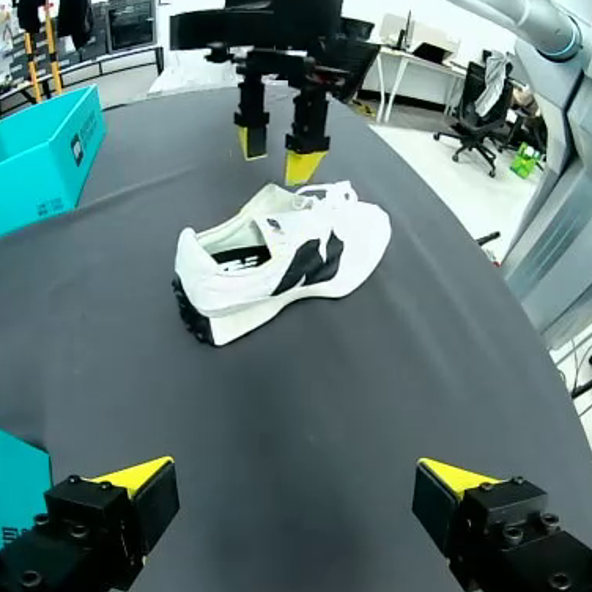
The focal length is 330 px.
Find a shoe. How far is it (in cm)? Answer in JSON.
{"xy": [312, 243], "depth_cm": 32.8}
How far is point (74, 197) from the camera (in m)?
0.438
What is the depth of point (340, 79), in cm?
16.3
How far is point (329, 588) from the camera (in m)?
0.232
